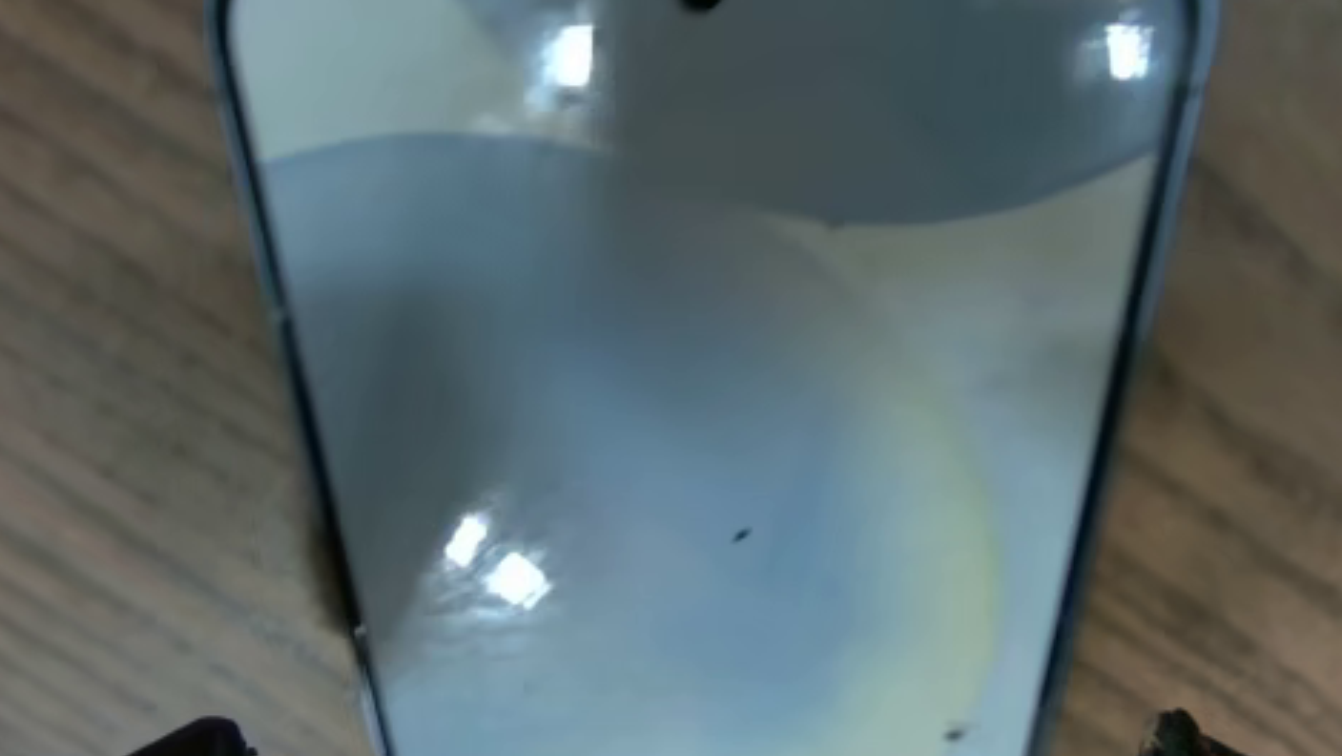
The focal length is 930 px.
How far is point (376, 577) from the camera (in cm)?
9.5
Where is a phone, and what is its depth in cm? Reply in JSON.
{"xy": [711, 199], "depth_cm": 7.5}
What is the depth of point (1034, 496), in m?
0.09
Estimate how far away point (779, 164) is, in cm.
7.4
